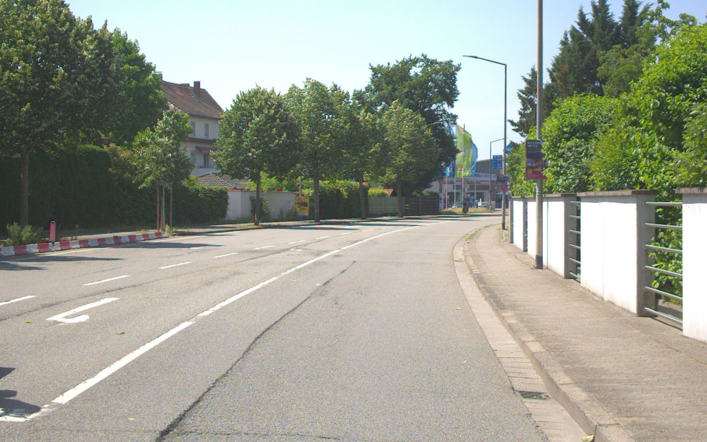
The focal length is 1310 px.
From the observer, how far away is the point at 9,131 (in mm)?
46086

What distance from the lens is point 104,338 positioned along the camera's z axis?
14.0 meters

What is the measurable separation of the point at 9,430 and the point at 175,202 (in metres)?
48.4

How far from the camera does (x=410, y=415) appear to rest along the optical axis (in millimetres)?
9666

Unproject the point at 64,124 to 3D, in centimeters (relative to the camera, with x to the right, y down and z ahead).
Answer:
(-984, -329, 4443)

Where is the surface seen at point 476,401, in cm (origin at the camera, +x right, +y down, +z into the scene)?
(99, 144, 1050)

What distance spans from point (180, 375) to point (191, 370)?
1.29ft

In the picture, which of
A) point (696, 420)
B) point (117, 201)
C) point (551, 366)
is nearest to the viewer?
point (696, 420)

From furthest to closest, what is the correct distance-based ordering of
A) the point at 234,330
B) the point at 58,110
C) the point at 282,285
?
the point at 58,110 → the point at 282,285 → the point at 234,330

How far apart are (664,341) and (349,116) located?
2550 inches

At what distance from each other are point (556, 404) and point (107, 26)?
35.9m

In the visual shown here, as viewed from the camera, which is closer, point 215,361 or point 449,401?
point 449,401

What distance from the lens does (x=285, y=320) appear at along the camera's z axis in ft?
54.7

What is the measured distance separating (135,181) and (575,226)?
39.7 meters

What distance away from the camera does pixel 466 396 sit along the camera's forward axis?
10755 millimetres

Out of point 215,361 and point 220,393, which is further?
point 215,361

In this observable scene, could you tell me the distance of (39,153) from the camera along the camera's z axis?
4457cm

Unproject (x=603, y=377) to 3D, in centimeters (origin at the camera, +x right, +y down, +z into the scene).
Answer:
(214, 132, 1115)

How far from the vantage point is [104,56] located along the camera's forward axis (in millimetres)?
42321

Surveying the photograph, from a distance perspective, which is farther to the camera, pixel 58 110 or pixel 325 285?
pixel 58 110

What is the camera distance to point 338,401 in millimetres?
10344

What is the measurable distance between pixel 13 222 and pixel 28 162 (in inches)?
102

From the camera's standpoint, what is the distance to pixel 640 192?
16.6 m
